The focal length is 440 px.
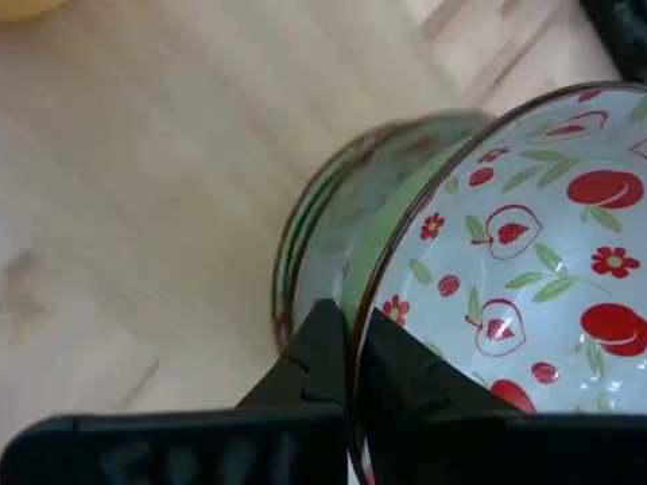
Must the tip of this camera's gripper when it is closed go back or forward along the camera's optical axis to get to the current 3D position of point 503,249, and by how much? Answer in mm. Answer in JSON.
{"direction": "forward", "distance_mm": 47}

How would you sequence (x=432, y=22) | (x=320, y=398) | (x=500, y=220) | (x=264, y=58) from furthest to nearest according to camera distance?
(x=432, y=22) → (x=264, y=58) → (x=500, y=220) → (x=320, y=398)

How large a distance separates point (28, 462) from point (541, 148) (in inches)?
5.49

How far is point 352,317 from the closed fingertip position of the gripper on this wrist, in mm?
17

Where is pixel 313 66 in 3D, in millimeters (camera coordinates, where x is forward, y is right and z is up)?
(222, -5, 89)

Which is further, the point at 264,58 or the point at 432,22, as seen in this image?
the point at 432,22

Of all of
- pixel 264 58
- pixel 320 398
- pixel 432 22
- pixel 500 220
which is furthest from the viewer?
pixel 432 22

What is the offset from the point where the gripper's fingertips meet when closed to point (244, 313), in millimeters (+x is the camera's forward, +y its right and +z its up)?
(120, -49, -17)

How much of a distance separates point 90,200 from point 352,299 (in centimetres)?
14.4

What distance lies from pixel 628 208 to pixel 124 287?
20.3 centimetres

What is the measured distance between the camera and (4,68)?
0.169 m

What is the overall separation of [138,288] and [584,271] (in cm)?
18.7

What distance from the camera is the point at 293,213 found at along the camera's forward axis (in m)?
0.222

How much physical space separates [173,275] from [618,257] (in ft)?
0.606

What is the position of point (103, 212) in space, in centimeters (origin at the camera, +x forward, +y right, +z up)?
(19.0, -9.7, 1.3)

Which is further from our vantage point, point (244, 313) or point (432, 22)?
point (432, 22)

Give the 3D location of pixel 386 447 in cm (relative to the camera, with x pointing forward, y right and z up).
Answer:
(7.4, 1.1, -3.5)

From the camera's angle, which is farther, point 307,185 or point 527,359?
point 307,185

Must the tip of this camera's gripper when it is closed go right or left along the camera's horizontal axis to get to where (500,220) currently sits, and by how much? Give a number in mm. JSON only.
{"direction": "right", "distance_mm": 53}

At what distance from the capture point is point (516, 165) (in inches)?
5.38

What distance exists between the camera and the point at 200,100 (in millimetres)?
201

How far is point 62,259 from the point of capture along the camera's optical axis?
185 mm

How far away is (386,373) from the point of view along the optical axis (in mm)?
73

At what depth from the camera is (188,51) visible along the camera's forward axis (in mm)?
197

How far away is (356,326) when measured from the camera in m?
0.090

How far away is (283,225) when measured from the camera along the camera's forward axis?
0.729 feet

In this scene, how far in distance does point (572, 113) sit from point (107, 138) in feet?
0.570
